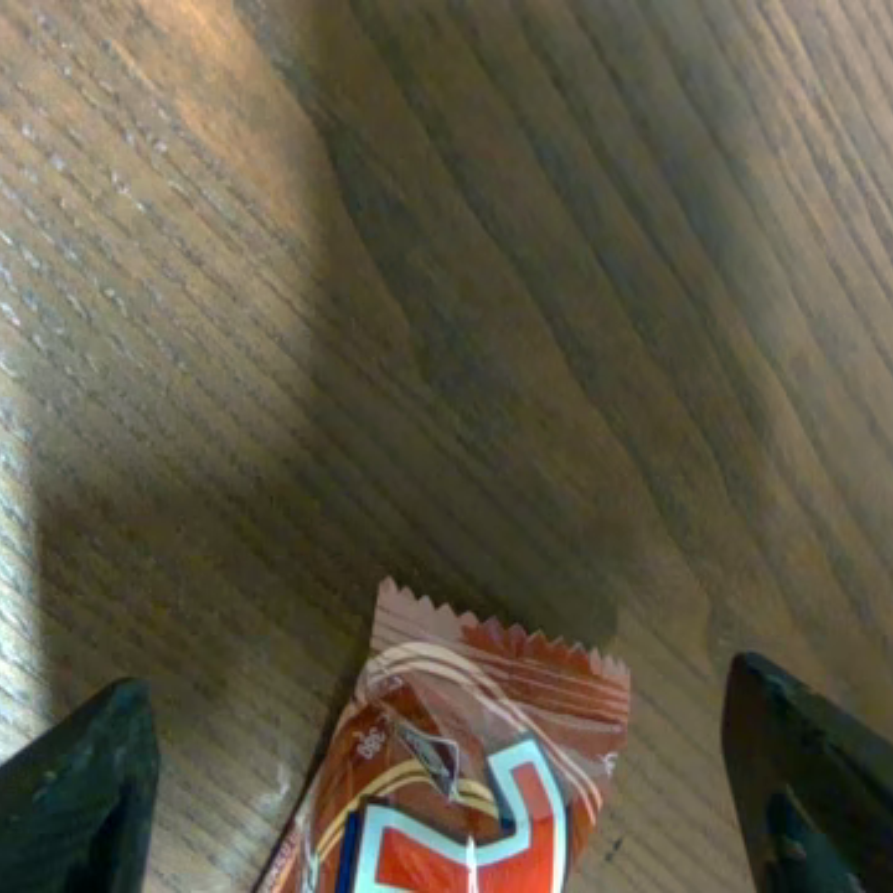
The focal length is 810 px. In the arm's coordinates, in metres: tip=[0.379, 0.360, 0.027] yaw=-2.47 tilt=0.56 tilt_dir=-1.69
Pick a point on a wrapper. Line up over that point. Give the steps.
Wrapper: at (455, 797)
Spot straight below the gripper: (334, 658)
Offset right in the image ≈ 0.008 m
Offset up in the image ≈ -0.012 m
Image right, in the arm's axes = (cos(yaw), sin(yaw)) = (cos(-2.47), sin(-2.47)) = (-0.783, -0.622)
Image up, in the arm's axes = (-sin(yaw), cos(yaw)) = (0.622, -0.783)
Move = offset right × image right + offset up × image up = 0.008 × (-0.783, -0.622) + (-0.012) × (0.622, -0.783) = (-0.014, 0.004) m
Target = tip + move = (0.379, 0.360) + (-0.014, 0.004) = (0.365, 0.364) m
Distance to move = √((-0.014)² + 0.004²) = 0.015 m
Lined up before moving (within 0.02 m)? 0.015 < 0.02, so yes
